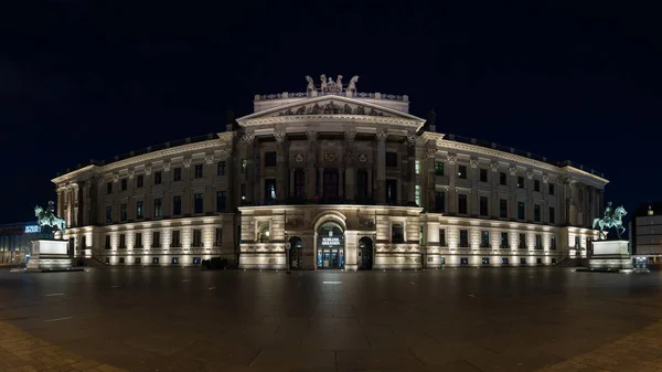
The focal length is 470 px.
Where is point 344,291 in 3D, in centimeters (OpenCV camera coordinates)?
(65, 499, 2222)

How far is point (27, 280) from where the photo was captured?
31.4 metres

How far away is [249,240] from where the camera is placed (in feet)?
197

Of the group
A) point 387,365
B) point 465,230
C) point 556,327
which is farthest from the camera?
point 465,230

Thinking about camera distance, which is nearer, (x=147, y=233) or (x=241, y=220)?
(x=241, y=220)

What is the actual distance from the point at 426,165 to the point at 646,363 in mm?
60836

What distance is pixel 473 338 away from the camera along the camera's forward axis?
9.73 m

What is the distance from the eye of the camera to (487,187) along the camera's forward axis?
75750 millimetres

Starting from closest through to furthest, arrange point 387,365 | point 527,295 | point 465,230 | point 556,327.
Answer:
point 387,365 < point 556,327 < point 527,295 < point 465,230

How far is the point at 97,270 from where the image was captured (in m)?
55.0

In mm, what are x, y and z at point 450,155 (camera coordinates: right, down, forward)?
(18198, -4696, 71625)

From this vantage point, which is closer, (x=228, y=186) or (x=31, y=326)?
(x=31, y=326)

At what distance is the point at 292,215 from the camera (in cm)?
5825

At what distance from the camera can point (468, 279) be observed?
110 ft

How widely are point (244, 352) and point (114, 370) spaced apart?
2137mm

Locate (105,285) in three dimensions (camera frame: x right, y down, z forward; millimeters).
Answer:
(-12391, 5453, 25875)

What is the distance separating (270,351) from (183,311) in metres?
6.38

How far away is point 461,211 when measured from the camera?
73.2 m

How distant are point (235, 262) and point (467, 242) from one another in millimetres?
34945

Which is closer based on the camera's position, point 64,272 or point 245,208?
point 64,272

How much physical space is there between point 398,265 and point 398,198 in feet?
28.5

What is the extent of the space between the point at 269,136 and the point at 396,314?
1976 inches

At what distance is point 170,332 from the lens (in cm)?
1032
